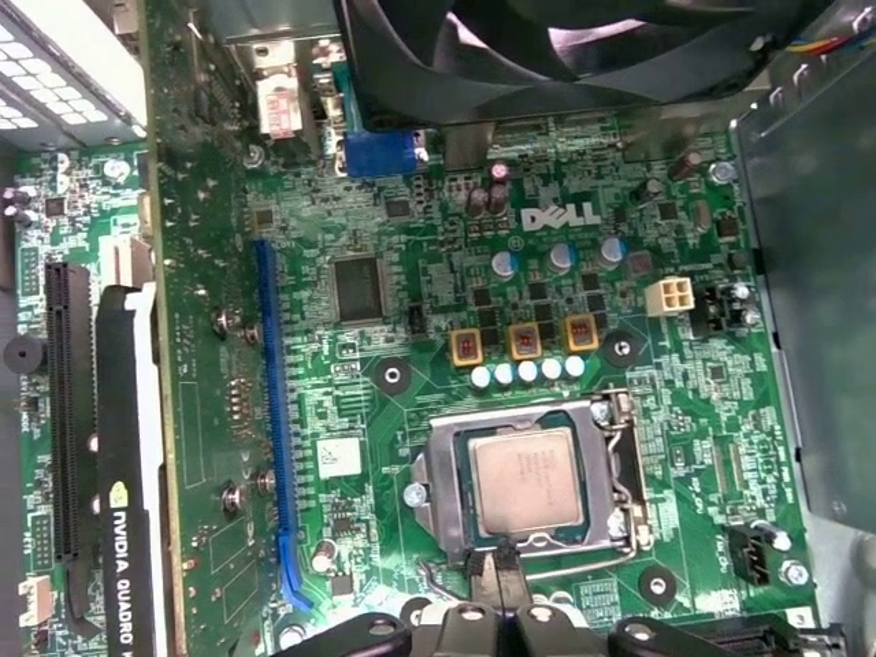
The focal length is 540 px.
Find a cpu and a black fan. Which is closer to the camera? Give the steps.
Cpu: pixel (527, 482), depth ≈ 16.6 cm
Black fan: pixel (548, 41), depth ≈ 11.7 cm
Comparison: 11.7 < 16.6
Closer to the camera: black fan
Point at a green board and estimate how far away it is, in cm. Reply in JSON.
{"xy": [412, 247], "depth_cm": 17.9}
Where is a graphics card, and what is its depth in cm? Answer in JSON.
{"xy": [125, 467], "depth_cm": 10.1}
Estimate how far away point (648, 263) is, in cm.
17.5
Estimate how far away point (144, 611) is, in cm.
9.8
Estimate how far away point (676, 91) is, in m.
0.13
